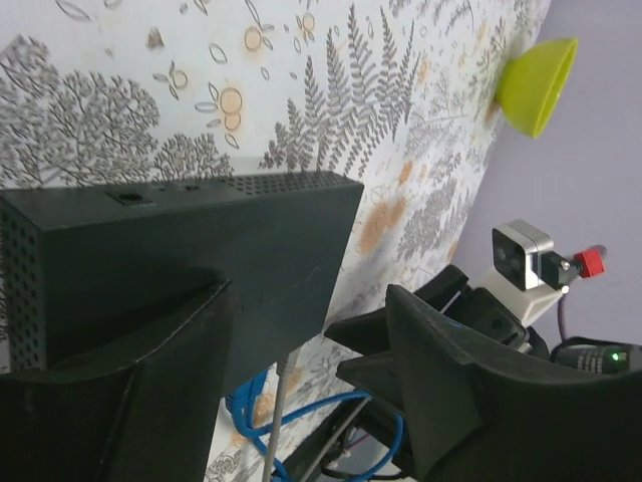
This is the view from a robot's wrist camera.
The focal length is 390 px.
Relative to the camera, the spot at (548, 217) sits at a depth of 59.7 cm.
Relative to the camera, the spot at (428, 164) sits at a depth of 36.9 cm.
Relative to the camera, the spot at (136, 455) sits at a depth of 6.9 cm.
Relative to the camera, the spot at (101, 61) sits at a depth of 10.7 cm.
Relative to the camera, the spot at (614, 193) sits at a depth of 54.4 cm.
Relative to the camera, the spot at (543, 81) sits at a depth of 41.6 cm.
